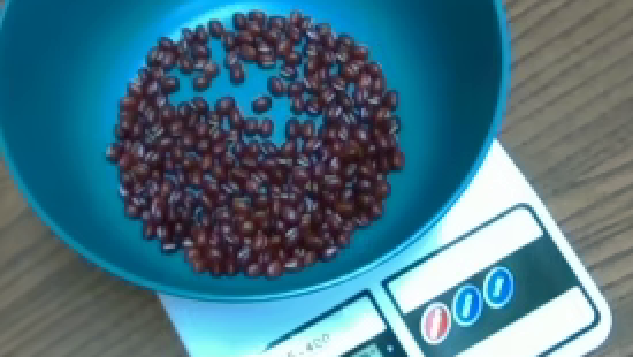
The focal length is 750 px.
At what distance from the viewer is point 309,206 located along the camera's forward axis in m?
0.283

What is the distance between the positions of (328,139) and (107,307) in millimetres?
119

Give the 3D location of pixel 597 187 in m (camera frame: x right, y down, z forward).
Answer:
(0.119, 0.005, 0.335)

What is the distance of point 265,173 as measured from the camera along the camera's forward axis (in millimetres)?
288

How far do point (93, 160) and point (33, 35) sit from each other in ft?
0.174

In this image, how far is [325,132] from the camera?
29.5 centimetres

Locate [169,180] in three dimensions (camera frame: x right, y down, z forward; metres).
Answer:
(-0.057, 0.001, 0.285)

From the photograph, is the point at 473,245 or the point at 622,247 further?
the point at 622,247

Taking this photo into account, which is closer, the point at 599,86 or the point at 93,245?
the point at 93,245

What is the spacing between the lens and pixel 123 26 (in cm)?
29.9

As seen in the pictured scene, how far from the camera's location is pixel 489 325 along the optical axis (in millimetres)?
295

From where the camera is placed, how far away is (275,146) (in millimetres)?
295

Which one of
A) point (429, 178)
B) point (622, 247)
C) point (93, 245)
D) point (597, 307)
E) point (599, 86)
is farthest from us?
point (599, 86)

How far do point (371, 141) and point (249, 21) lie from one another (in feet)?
0.238

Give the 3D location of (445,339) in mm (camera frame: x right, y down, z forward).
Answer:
(49, 63, 292)

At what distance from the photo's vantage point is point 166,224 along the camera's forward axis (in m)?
0.279

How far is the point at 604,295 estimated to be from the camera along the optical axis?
317 mm

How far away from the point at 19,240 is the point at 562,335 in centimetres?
23.2

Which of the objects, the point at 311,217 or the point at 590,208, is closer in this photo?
the point at 311,217

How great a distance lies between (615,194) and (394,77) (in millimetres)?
111

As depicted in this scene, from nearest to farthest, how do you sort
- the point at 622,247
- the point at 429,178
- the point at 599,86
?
1. the point at 429,178
2. the point at 622,247
3. the point at 599,86

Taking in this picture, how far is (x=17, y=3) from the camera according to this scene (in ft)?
0.815

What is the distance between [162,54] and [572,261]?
183mm
